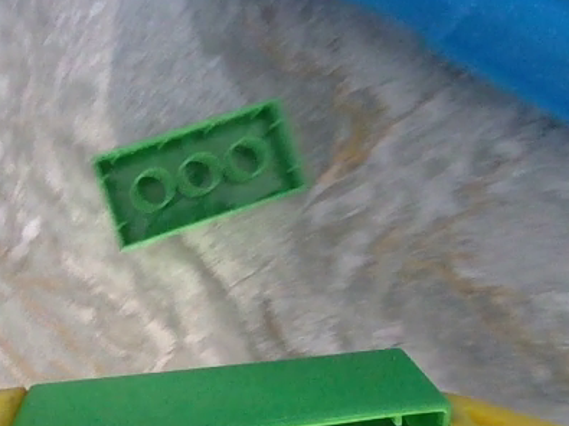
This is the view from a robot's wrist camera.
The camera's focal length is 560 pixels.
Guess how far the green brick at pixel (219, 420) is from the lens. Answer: about 7.8 centimeters
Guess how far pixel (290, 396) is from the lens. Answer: about 8.2 centimeters
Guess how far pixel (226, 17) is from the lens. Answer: about 20.6 centimeters
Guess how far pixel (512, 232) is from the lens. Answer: about 22.2 centimeters
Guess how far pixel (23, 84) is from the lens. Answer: about 19.3 centimeters
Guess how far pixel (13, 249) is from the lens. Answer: about 19.0 centimeters
